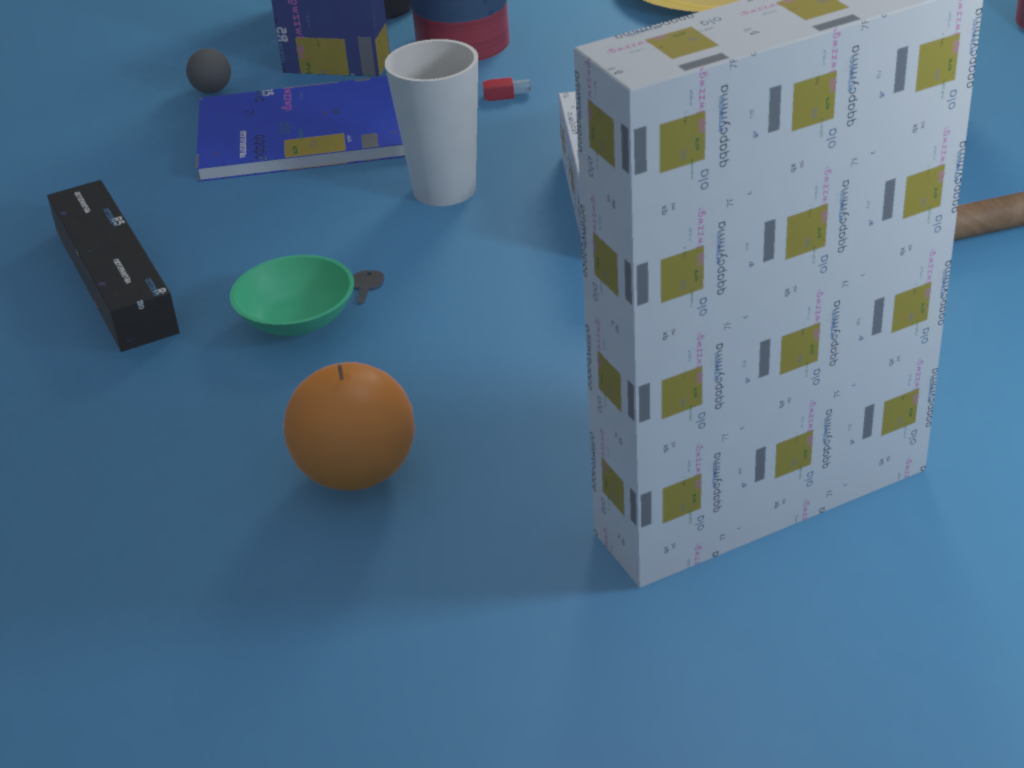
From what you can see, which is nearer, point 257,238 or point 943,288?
point 943,288

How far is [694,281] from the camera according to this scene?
0.796 meters

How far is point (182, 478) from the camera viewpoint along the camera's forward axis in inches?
39.66

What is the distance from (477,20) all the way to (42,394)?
0.561 meters

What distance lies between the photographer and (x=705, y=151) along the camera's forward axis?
2.475ft

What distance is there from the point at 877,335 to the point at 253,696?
39.4cm

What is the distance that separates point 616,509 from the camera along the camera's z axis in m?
0.897

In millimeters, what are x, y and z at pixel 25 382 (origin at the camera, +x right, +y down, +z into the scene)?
(-337, -1, 1101)

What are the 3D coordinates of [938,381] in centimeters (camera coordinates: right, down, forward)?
(27.8, -0.2, 103.7)

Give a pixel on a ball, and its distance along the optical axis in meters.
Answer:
(208, 70), 1.410 meters

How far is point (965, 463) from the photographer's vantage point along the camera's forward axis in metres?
0.972

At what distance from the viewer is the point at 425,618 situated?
35.27 inches

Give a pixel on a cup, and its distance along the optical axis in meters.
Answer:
(437, 117), 1.199 meters

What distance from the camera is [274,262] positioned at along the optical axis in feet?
3.795

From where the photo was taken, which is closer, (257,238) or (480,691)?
(480,691)

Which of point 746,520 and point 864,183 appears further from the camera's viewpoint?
point 746,520

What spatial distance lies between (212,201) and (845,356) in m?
0.602

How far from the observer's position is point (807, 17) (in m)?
0.763

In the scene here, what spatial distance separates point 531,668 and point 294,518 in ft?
0.637
